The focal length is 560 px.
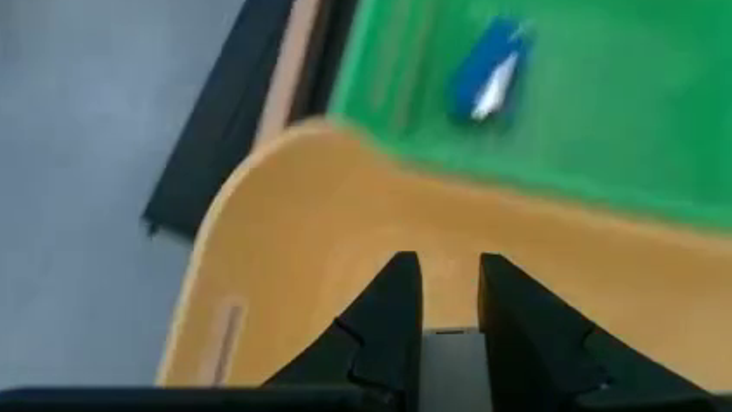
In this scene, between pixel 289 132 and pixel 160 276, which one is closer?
pixel 289 132

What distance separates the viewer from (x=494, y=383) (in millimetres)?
88

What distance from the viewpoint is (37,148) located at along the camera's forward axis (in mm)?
1239

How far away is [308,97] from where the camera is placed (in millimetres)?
208

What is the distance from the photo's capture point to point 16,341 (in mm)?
1182

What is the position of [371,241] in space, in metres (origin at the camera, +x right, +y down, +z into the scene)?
(0.002, 0.012, 0.200)

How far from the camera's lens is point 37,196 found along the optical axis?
4.011ft

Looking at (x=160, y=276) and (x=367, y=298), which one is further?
(x=160, y=276)

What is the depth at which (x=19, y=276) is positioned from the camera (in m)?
1.20

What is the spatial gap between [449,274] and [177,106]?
3.616 ft

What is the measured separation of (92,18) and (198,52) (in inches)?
10.99

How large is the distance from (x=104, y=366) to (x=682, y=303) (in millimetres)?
1170

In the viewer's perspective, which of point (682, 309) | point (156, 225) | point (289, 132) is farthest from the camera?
point (156, 225)

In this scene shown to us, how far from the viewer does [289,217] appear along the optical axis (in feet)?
0.52

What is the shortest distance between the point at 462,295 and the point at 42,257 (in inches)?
48.36

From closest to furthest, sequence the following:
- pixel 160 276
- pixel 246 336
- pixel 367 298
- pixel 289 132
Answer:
pixel 367 298 < pixel 289 132 < pixel 246 336 < pixel 160 276

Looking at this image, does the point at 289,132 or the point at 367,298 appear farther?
the point at 289,132

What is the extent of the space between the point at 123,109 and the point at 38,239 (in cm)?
32.3

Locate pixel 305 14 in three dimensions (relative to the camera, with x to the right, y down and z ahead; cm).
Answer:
(-2.3, -7.3, 21.1)

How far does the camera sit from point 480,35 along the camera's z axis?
0.20 m

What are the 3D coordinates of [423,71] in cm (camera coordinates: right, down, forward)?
(2.1, -4.9, 20.0)

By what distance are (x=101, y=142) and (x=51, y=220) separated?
0.19 metres

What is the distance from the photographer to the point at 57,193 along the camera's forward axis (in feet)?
3.98
